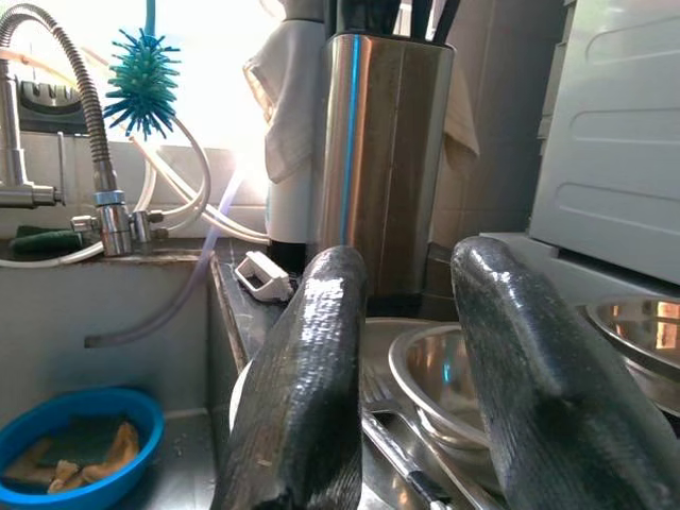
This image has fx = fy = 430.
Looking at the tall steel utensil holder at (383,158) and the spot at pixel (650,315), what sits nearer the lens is the spot at pixel (650,315).
